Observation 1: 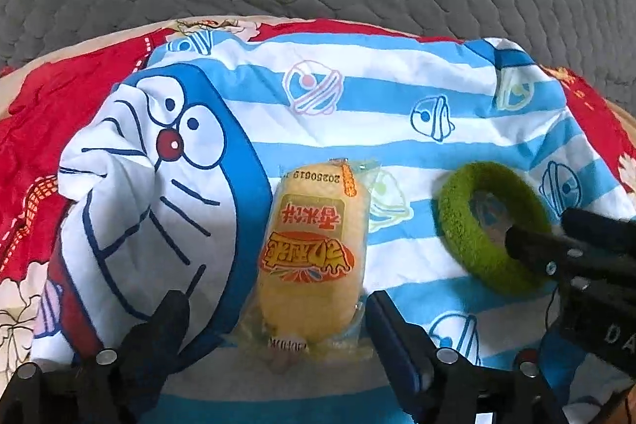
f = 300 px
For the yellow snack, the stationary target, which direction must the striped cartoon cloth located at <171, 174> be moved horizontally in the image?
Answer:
Right
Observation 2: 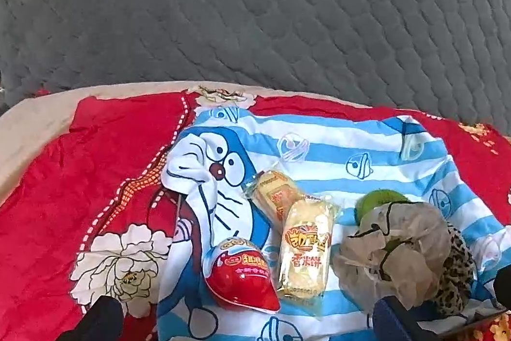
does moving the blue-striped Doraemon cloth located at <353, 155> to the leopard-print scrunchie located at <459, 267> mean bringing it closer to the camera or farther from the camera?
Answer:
Closer
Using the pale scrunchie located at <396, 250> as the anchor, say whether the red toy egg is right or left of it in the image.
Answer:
Left
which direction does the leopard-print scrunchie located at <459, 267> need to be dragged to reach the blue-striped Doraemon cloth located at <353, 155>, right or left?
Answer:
Left
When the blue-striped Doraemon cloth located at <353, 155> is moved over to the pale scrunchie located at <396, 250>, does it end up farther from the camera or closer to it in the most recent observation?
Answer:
Closer
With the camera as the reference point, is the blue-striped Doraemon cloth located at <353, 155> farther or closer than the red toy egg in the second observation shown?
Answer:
Farther
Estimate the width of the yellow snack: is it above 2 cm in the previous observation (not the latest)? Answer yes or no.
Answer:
Yes
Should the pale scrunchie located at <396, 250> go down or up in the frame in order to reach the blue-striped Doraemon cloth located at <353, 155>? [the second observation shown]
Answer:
Up
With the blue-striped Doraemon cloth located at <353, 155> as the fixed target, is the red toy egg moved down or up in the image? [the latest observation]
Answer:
Up
